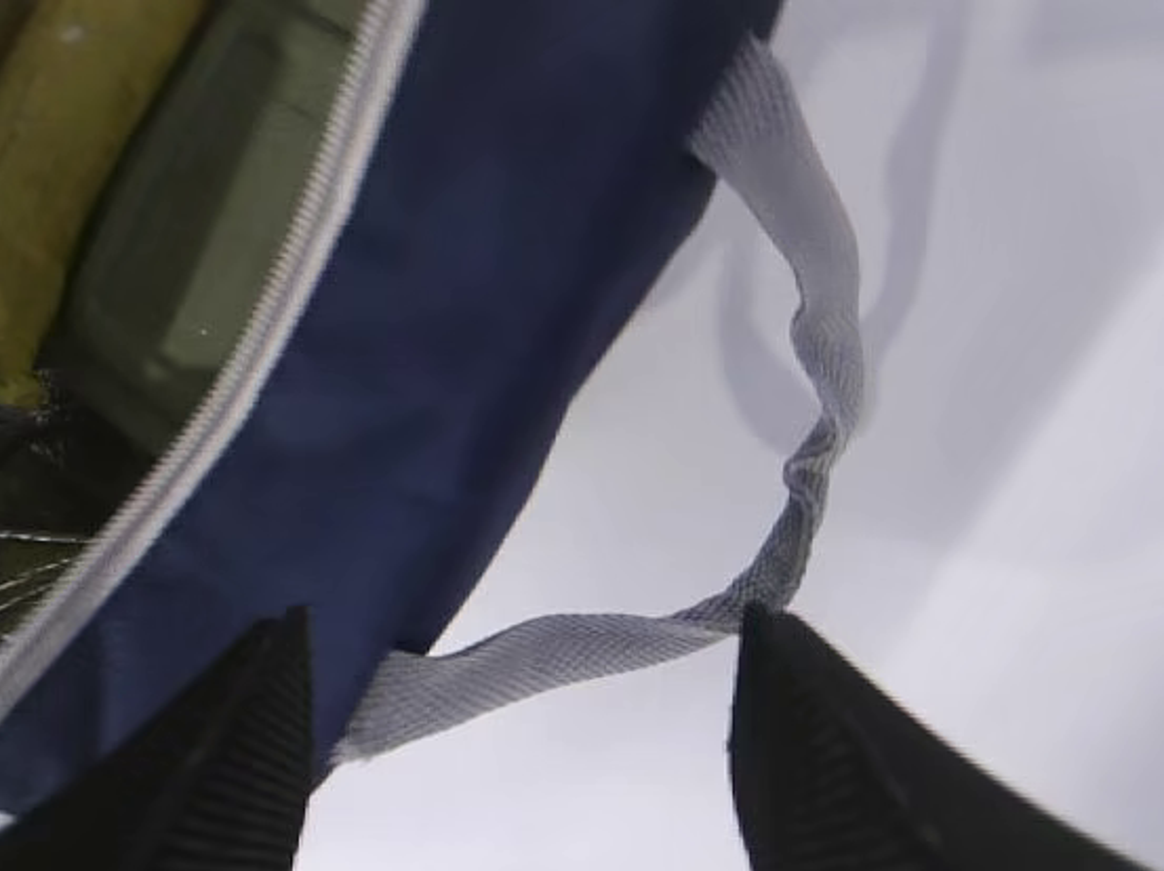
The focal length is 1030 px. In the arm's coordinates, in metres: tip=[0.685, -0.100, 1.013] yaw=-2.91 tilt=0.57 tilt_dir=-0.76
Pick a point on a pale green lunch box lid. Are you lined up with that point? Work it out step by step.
Pale green lunch box lid: at (196, 253)
Going straight down, the gripper lands at: (722, 577)
Error right in the image ≈ -0.137 m
Error up in the image ≈ 0.093 m
Image right, in the arm's axes = (cos(yaw), sin(yaw)) = (cos(-2.91), sin(-2.91)) = (-0.973, -0.230)
Image up, in the arm's axes = (-sin(yaw), cos(yaw)) = (0.230, -0.973)
Move = error right × image right + error up × image up = -0.137 × (-0.973, -0.230) + 0.093 × (0.230, -0.973) = (0.155, -0.059) m
New position = tip + move = (0.685, -0.100) + (0.155, -0.059) = (0.840, -0.159) m
Distance to move = √(0.155² + (-0.059)²) = 0.166 m
Lined up (within 0.02 m)? 0.166 ≥ 0.02, so no
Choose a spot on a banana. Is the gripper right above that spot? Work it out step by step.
Banana: at (49, 190)
Going straight down, the gripper lands at: (722, 577)
Error right in the image ≈ -0.163 m
Error up in the image ≈ 0.105 m
Image right, in the arm's axes = (cos(yaw), sin(yaw)) = (cos(-2.91), sin(-2.91)) = (-0.973, -0.230)
Image up, in the arm's axes = (-sin(yaw), cos(yaw)) = (0.230, -0.973)
Move = error right × image right + error up × image up = -0.163 × (-0.973, -0.230) + 0.105 × (0.230, -0.973) = (0.183, -0.065) m
New position = tip + move = (0.685, -0.100) + (0.183, -0.065) = (0.868, -0.165) m
Distance to move = √(0.183² + (-0.065)²) = 0.194 m
Lined up (within 0.02 m)? 0.194 ≥ 0.02, so no
